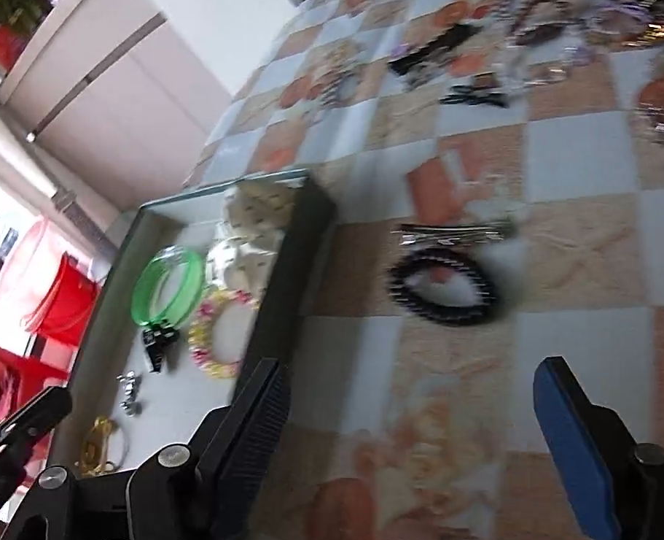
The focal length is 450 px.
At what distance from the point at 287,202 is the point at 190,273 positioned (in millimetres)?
108

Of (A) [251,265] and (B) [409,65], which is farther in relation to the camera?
(B) [409,65]

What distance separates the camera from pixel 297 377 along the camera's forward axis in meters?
0.256

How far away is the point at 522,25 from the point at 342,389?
300 mm

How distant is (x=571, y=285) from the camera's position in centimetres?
19.0

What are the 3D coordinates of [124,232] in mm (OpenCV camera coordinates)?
(-850, -141, 1680)

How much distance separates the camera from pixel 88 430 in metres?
0.337

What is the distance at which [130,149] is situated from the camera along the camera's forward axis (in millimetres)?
1381

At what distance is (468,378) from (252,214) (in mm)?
156

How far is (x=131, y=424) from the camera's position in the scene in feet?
1.012

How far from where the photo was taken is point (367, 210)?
0.960ft

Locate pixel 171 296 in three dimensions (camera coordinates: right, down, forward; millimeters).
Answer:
(-134, 22, 356)

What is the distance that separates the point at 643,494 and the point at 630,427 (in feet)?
0.370

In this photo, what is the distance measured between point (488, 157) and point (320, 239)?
0.122 m

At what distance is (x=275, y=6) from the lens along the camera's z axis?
66.6 centimetres

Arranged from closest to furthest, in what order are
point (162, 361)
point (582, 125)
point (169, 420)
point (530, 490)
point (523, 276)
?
point (530, 490) < point (523, 276) < point (582, 125) < point (169, 420) < point (162, 361)

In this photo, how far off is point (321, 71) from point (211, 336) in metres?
0.291

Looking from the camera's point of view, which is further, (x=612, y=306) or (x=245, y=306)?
(x=245, y=306)

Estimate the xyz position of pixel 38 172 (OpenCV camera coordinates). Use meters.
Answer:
(-1.161, -0.352, 1.447)

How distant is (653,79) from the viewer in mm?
213

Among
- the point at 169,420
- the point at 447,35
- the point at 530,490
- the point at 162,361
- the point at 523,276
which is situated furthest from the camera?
the point at 447,35

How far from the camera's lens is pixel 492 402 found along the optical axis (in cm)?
18.6

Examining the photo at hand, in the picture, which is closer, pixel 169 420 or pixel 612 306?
pixel 612 306
